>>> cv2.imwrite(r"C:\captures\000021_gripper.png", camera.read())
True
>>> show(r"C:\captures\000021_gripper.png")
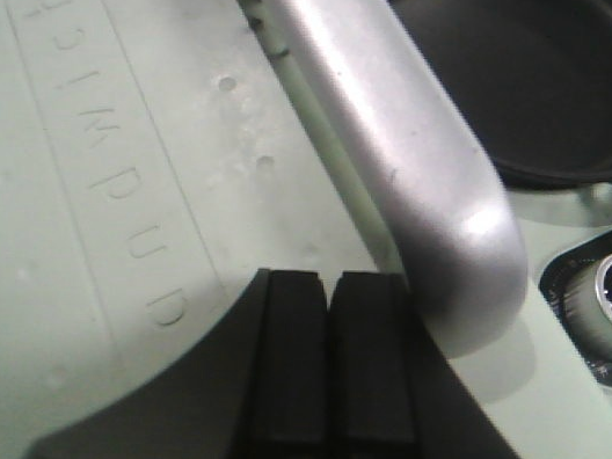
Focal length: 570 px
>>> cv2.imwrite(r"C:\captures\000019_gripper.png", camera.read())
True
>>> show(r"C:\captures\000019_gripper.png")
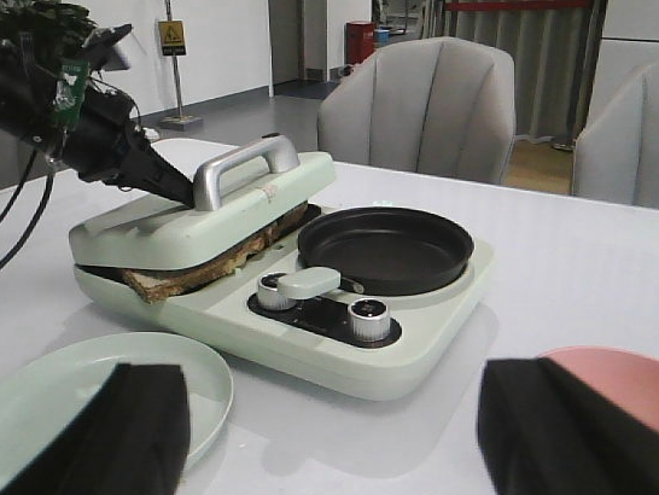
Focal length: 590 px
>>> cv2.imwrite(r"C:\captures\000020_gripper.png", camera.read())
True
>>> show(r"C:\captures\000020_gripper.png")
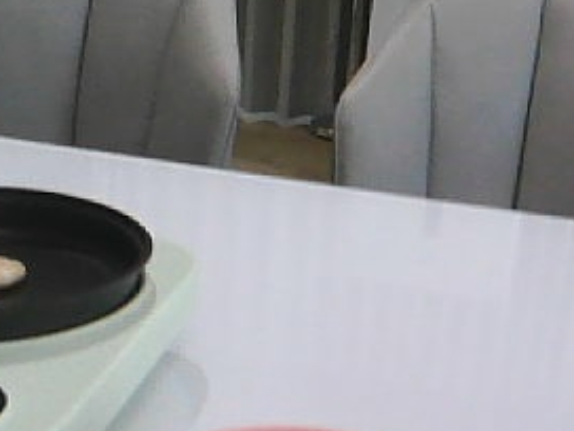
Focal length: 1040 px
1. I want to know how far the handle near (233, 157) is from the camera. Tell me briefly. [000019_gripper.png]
Roughly 0.532 m.
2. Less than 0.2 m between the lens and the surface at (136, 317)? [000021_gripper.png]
Yes.
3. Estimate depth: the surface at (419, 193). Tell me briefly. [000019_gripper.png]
It's roughly 0.902 m from the lens.
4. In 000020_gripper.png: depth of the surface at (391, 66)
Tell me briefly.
The camera is 1.281 m from the surface at (391, 66).
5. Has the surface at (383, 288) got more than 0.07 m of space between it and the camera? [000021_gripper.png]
Yes.
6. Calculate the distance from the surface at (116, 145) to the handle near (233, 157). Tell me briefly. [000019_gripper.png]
Close to 0.117 m.
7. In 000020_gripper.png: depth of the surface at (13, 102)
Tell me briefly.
It's about 1.444 m away.
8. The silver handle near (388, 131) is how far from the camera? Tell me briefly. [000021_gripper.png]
It's roughly 0.105 m from the lens.
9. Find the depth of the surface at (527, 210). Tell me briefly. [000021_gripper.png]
The depth is 0.215 m.
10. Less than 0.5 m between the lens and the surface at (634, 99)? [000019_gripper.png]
No.
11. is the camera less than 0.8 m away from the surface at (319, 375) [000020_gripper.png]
Yes.
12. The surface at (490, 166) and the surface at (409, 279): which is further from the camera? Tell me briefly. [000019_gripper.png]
The surface at (490, 166) is further.
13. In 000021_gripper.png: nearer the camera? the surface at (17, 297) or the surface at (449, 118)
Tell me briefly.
Closer: the surface at (449, 118)
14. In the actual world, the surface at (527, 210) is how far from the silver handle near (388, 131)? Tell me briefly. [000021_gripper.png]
The distance is about 0.130 m.
